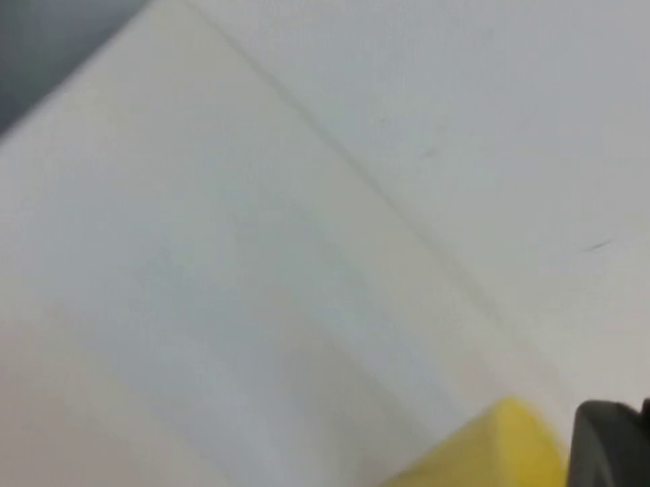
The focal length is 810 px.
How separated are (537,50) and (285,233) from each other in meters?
0.24

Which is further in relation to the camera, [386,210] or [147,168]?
[386,210]

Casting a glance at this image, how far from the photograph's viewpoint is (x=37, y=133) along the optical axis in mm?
369

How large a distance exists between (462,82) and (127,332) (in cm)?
35.8

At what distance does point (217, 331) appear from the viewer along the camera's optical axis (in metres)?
0.36

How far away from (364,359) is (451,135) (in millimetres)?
238

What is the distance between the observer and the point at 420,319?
1.714 ft

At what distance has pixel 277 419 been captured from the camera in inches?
14.02

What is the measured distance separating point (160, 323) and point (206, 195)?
0.11 metres

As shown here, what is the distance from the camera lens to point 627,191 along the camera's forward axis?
61.9 cm

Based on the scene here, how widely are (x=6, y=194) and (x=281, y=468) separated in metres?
0.16

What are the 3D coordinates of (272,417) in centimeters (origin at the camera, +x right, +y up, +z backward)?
(-2.3, -7.6, -35.4)

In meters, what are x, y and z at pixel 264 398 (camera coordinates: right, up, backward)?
(-0.027, -0.069, -0.358)

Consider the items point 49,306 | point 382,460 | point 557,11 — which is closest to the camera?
point 49,306

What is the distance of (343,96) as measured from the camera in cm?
61.0

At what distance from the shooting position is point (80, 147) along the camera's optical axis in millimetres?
385

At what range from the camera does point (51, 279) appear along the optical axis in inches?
12.36

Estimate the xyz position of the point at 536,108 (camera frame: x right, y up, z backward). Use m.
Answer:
(0.154, 0.099, -0.596)

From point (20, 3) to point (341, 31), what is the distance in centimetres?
23.7

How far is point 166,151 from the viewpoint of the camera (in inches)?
17.16

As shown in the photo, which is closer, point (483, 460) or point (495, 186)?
point (483, 460)

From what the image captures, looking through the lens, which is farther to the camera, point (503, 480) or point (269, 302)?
point (269, 302)

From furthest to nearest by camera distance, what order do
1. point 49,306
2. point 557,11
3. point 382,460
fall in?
point 557,11 > point 382,460 > point 49,306
